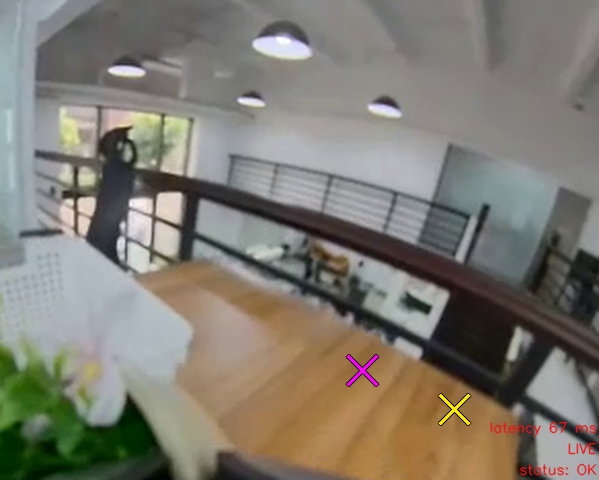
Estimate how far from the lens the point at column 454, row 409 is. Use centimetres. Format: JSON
{"answer_cm": 59.3}
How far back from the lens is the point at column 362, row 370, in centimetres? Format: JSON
{"answer_cm": 64.0}
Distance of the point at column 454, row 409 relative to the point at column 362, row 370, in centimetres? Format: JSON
{"answer_cm": 21.5}
